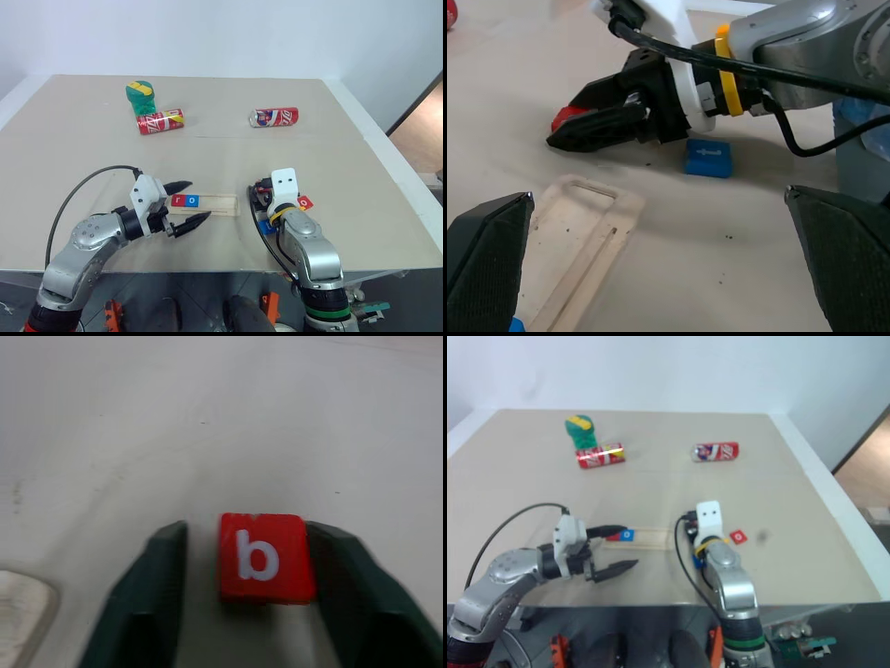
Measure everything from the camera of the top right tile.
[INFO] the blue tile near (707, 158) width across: 3.1 cm.
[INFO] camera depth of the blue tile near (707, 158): 24.8 cm.
